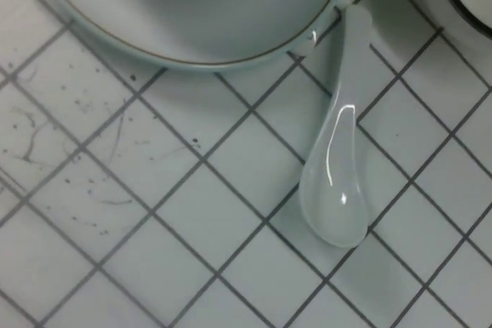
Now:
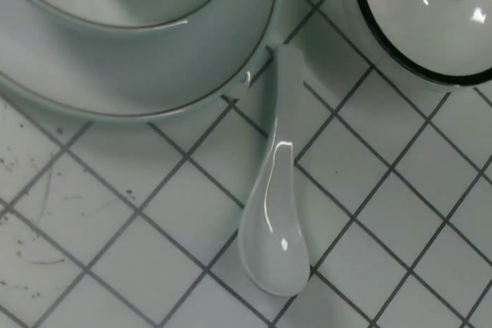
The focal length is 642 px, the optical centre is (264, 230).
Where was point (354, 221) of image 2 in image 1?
[412, 183]
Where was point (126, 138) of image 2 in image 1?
[195, 88]
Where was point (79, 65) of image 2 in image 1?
[154, 14]
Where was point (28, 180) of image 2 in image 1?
[101, 122]
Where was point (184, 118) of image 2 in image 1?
[251, 71]
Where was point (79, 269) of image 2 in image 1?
[145, 211]
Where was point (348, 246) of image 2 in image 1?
[405, 207]
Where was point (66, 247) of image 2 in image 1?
[134, 189]
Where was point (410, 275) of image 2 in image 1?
[465, 241]
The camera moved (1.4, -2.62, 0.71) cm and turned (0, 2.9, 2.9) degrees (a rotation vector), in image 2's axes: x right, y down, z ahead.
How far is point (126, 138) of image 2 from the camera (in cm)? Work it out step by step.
Same point in image 1: (195, 88)
Lens distortion: small
With the camera's turn undone = (195, 88) rotated by (0, -2.9, -2.9) degrees = (155, 92)
Parallax in y = 92 - 138 = -46 px
Pixels from centre = 92 - 230 = -138 px
Depth = (focal length * move down - pixels from centre * move ahead) / parallax = (642 * (-2.62) - (-138) * 0.71) / (-46) = (-1682.04 - (-97.98)) / (-46) = -1584.06 / (-46) = 34.4 cm
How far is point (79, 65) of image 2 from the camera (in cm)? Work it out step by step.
Same point in image 1: (154, 14)
Lens distortion: small
With the camera's turn undone = (154, 14) rotated by (0, -2.9, -2.9) degrees = (109, 18)
Parallax in y = 18 - 65 = -47 px
Pixels from centre = 18 - 230 = -212 px
Depth = (focal length * move down - pixels from centre * move ahead) / parallax = (642 * (-2.62) - (-212) * 0.71) / (-47) = (-1682.04 - (-150.52)) / (-47) = -1531.52 / (-47) = 32.6 cm
